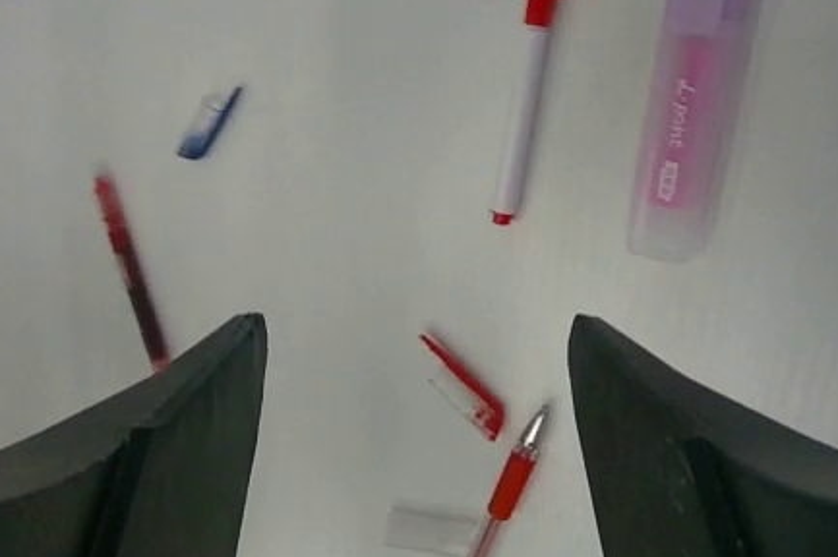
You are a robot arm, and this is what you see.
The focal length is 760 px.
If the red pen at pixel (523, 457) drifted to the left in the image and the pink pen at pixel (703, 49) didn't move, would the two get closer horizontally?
no
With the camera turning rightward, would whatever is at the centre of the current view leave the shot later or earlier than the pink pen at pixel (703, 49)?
earlier
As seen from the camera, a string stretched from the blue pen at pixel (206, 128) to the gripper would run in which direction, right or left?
right
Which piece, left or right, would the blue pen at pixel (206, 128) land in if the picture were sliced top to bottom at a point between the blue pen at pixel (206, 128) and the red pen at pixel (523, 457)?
left
